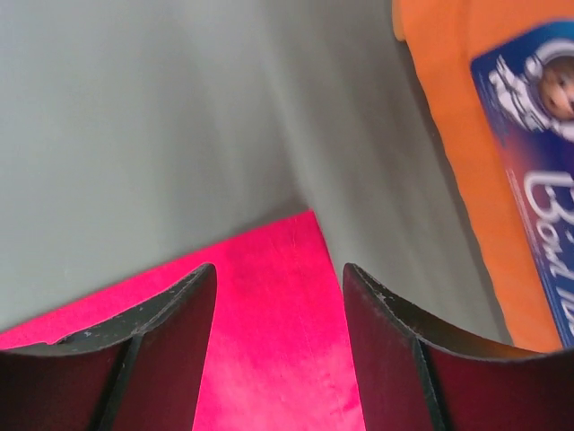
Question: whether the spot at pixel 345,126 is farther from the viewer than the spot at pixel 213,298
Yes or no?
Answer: Yes.

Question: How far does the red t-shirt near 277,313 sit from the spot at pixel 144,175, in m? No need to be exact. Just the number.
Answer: 0.09

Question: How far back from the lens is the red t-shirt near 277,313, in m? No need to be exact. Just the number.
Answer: 0.17

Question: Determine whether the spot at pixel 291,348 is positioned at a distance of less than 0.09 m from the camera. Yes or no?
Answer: No.

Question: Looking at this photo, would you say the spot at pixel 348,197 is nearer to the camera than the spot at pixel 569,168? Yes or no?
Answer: No.

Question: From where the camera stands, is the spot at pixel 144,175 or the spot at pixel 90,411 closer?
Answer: spot at pixel 90,411

